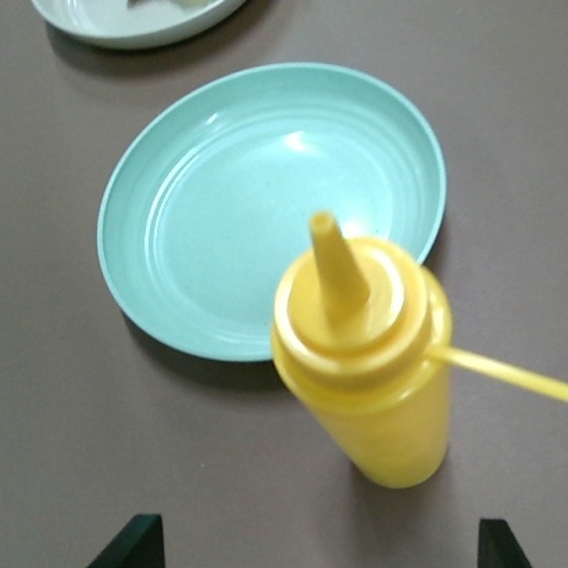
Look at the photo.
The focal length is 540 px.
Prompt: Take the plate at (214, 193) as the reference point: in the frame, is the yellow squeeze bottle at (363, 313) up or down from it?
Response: down

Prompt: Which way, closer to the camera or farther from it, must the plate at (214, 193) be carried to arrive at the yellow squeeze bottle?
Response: closer

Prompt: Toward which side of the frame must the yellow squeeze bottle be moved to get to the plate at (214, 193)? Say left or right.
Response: left

